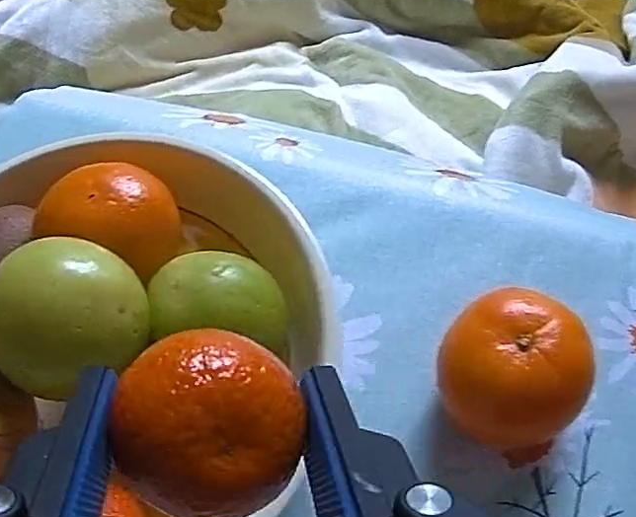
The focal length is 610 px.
nearest pick (pixel [573, 180], pixel [436, 100]) ... pixel [573, 180]
nearest pick (pixel [205, 491], pixel [498, 168]) ... pixel [205, 491]
nearest pick (pixel [521, 194], pixel [538, 19]) ... pixel [521, 194]
pixel [370, 131] observed depth ... 49 centimetres
pixel [521, 194] to pixel [436, 100] dist ... 28 centimetres
